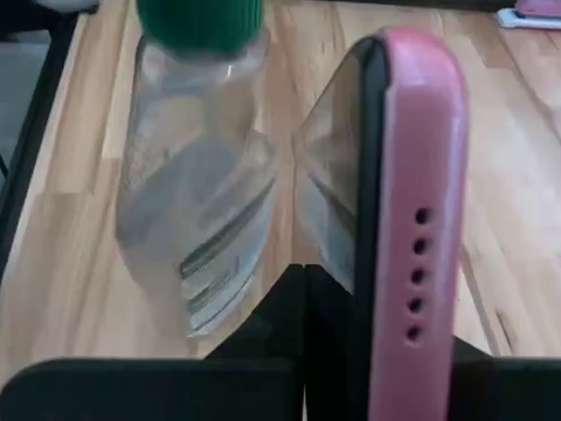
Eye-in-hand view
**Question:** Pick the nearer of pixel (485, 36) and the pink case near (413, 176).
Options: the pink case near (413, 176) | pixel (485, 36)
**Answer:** the pink case near (413, 176)

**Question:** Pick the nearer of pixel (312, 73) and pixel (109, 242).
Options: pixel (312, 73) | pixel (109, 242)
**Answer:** pixel (109, 242)

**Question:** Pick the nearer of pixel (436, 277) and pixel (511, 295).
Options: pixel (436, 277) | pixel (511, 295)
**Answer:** pixel (436, 277)

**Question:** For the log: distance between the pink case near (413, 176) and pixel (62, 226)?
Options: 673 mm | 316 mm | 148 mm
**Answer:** 316 mm

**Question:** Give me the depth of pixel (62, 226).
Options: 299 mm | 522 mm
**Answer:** 299 mm

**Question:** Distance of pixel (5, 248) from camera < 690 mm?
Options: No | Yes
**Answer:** Yes

